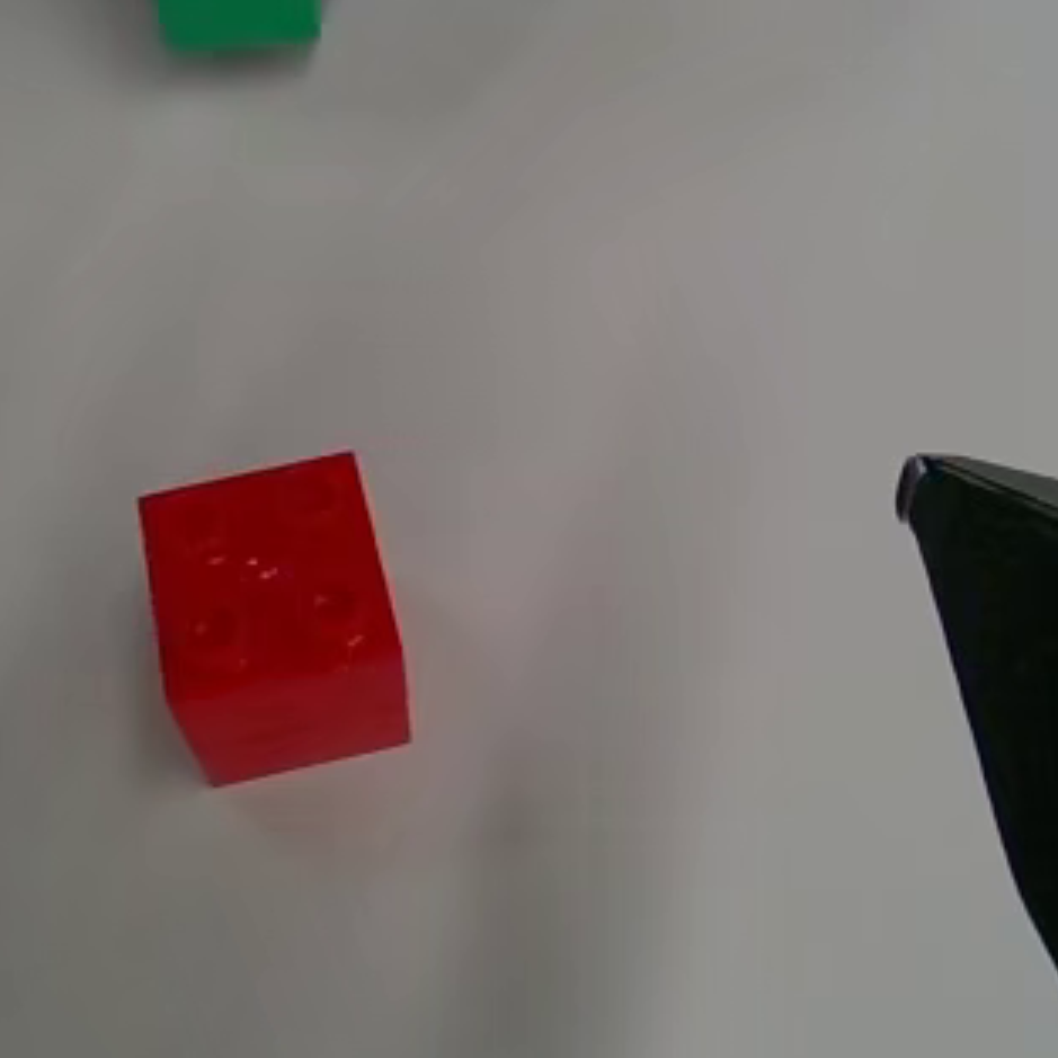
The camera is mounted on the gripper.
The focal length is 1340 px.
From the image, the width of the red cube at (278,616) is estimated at 1.2 inches.
